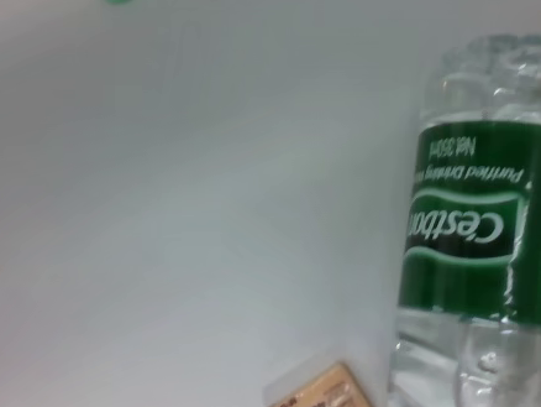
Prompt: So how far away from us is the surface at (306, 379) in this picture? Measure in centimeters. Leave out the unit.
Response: 25.6

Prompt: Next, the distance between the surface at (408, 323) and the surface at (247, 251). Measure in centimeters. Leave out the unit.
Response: 7.7

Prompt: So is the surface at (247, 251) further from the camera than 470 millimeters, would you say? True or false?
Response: false

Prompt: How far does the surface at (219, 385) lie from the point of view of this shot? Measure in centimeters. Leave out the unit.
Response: 26.1

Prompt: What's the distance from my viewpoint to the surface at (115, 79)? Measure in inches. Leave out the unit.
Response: 11.4

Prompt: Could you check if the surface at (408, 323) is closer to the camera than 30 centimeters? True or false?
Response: true

